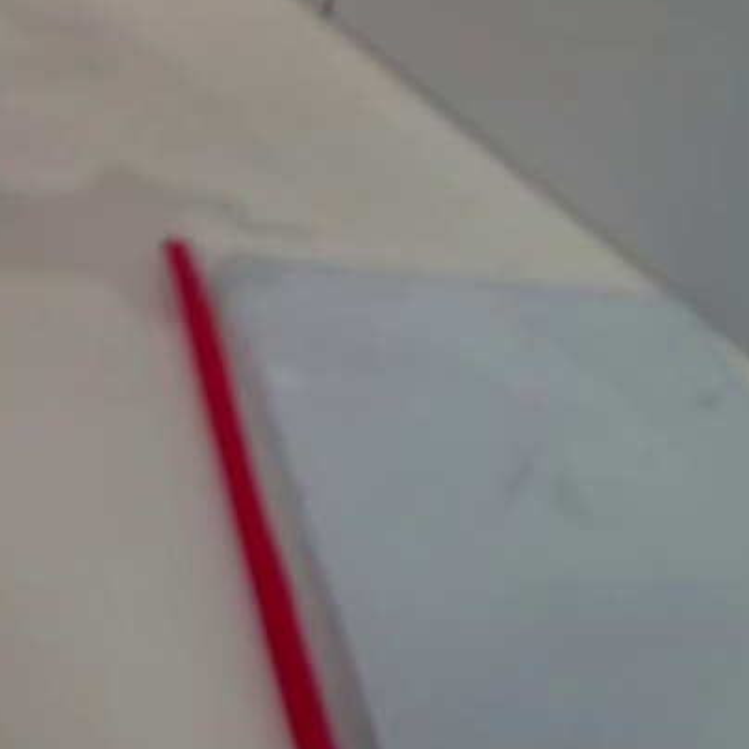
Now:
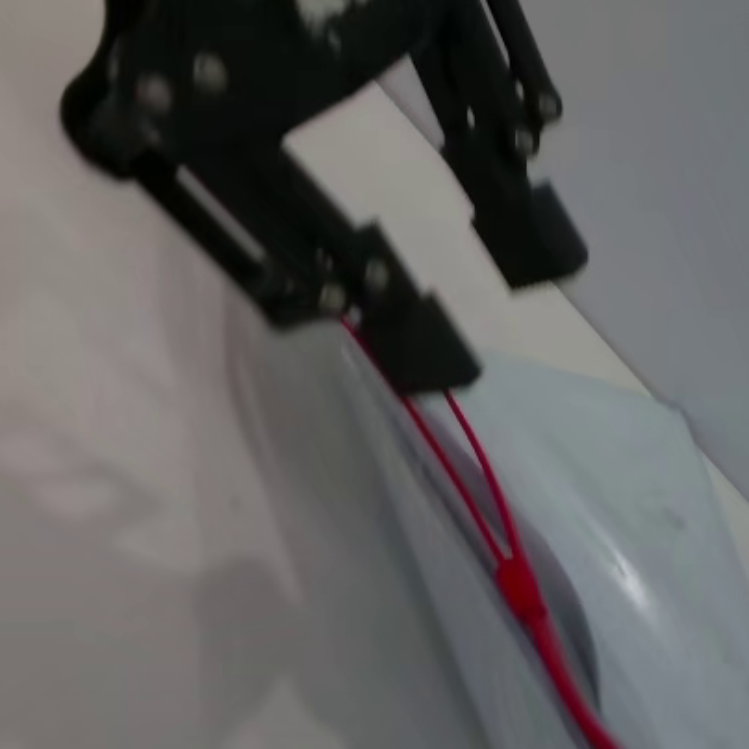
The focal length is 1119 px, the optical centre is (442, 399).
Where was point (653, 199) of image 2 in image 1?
[694, 133]
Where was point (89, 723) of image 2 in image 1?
[258, 676]
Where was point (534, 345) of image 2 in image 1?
[596, 291]
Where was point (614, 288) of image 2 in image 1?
[664, 227]
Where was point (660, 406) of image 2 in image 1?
[726, 336]
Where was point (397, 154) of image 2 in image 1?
[431, 128]
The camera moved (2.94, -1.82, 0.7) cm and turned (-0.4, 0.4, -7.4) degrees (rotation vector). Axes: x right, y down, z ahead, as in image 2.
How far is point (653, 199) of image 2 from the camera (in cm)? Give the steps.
Match in image 1: (694, 133)
Lens distortion: small
With the camera's turn undone = (694, 133) rotated by (0.4, -0.4, 7.4) degrees = (719, 159)
Disparity in x = 719 - 653 = 66 px
Pixels from centre = 719 - 442 = 277 px
Depth = (focal length × move right - pixels from centre × move ahead) / disparity = (1119 × 2.94 - 277 × 0.7) / 66 = (3289.86 - 193.9) / 66 = 3095.96 / 66 = 46.9 cm
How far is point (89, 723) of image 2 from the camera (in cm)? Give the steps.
Match in image 1: (258, 676)
Lens distortion: small
With the camera's turn undone = (258, 676) rotated by (0.4, -0.4, 7.4) degrees = (217, 642)
Disparity in x = 217 - 89 = 128 px
Pixels from centre = 217 - 442 = -225 px
Depth = (focal length × move right - pixels from centre × move ahead) / disparity = (1119 × 2.94 - (-225) × 0.7) / 128 = (3289.86 - (-157.5)) / 128 = 3447.36 / 128 = 26.9 cm
